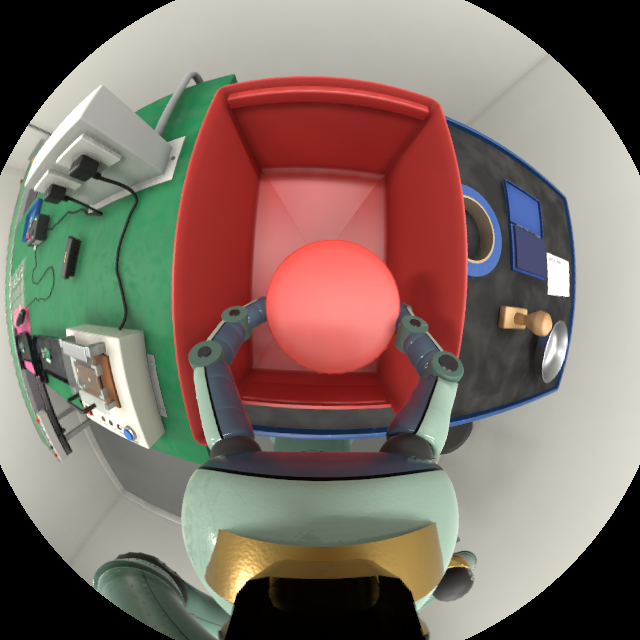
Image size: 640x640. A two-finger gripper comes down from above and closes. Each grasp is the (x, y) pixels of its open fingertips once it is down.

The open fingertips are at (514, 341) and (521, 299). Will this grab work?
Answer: No

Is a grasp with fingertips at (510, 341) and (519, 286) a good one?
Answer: No

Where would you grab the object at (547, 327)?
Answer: [[529, 341], [534, 301]]

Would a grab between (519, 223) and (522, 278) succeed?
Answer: Yes

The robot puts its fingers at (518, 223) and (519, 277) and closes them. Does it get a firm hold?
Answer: Yes

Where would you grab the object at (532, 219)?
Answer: [[525, 225], [531, 281]]

